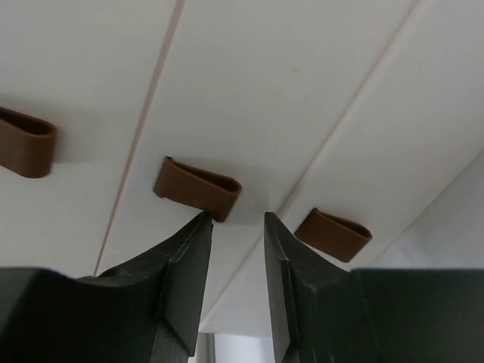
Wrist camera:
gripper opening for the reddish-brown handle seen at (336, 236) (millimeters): 21
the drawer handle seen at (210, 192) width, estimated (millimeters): 18
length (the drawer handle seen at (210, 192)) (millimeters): 35
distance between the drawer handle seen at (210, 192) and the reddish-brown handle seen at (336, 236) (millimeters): 72
